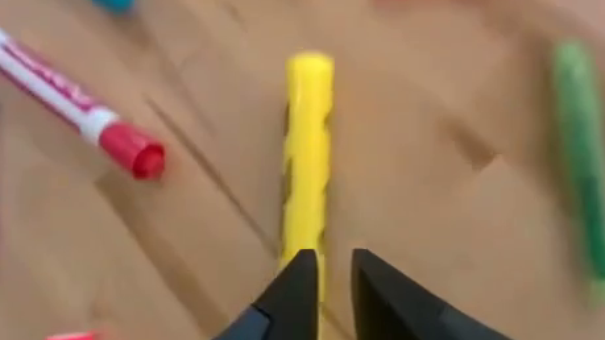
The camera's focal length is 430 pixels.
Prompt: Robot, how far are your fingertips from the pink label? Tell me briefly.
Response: approx 18.7 cm

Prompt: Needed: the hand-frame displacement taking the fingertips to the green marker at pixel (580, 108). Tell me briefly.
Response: Looks like 8.8 cm right, 3.2 cm up and 5.6 cm forward.

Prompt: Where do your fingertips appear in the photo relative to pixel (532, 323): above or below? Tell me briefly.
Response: In the photo, the fingertips are above pixel (532, 323).

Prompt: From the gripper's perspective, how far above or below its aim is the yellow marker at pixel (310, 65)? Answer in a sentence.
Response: That's 4.6 cm up, gripper frame.

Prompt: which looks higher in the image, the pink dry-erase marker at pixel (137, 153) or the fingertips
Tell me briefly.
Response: The pink dry-erase marker at pixel (137, 153) is higher in the image.

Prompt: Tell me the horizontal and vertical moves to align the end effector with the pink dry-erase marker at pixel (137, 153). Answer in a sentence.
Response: Adjust 7.8 cm left and 1.1 cm up.

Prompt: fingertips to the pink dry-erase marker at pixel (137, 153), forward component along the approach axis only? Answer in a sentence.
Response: I'd say 7.6 cm.

